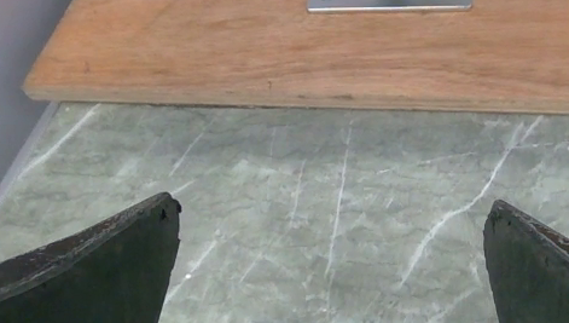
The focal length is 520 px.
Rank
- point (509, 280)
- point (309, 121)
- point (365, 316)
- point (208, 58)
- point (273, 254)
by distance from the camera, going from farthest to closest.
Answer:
point (208, 58), point (309, 121), point (273, 254), point (365, 316), point (509, 280)

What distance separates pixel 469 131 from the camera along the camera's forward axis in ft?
0.875

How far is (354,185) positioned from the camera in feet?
0.872

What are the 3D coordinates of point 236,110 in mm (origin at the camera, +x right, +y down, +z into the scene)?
(-27, -30, 310)

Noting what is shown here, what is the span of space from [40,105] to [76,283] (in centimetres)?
31.7

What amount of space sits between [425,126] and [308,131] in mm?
64

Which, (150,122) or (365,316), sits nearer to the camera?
(365,316)

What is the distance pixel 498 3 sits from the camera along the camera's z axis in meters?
0.292

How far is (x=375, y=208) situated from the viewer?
0.257 metres

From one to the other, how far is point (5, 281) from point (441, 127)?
0.225 meters

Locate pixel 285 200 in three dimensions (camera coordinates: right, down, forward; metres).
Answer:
(0.002, 0.020, 0.271)

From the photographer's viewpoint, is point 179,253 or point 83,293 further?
point 179,253

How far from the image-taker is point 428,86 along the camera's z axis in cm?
27.3

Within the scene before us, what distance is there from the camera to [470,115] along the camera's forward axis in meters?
0.272

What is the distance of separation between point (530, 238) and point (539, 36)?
8.09 inches

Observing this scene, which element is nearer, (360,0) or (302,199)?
(302,199)

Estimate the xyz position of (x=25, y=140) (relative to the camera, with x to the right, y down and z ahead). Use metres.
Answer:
(-0.171, -0.014, 0.372)

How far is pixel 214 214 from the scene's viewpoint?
0.276m

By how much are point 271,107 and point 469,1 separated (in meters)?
0.132

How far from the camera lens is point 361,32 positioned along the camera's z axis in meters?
0.304

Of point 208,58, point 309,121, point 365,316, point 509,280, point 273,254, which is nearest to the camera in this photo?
point 509,280

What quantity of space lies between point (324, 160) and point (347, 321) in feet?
0.282

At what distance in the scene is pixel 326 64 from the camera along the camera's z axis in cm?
29.6
